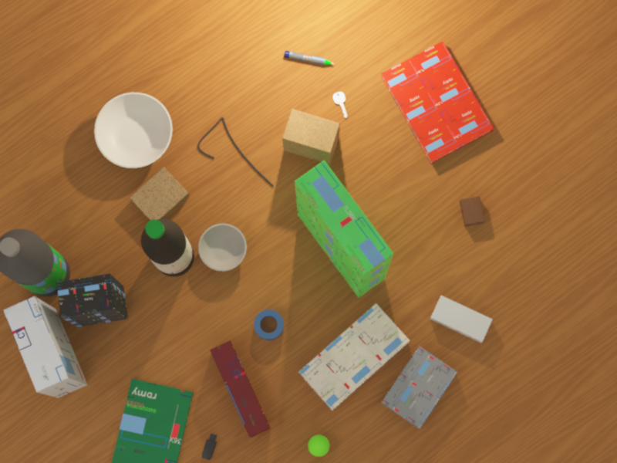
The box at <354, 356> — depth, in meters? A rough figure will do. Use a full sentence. The box at <354, 356> appears at a camera distance of 2.4 m.
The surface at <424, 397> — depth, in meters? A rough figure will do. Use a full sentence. The surface at <424, 397> appears at a camera distance of 2.4 m.
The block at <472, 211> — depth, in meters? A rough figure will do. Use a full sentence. The block at <472, 211> appears at a camera distance of 2.5 m.
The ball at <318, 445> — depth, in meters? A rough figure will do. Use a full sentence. The ball at <318, 445> appears at a camera distance of 2.4 m.
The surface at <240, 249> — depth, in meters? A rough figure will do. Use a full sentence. The surface at <240, 249> appears at a camera distance of 2.5 m.
